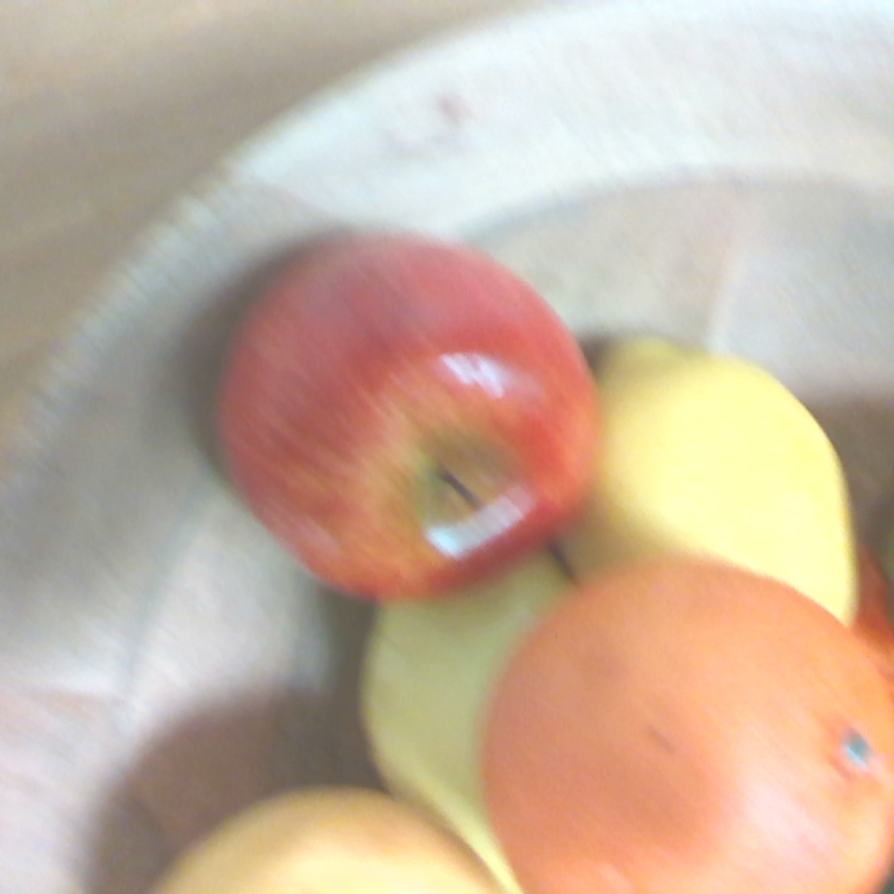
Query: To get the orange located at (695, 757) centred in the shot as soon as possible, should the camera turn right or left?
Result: right
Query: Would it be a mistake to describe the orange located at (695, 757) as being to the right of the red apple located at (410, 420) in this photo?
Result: no
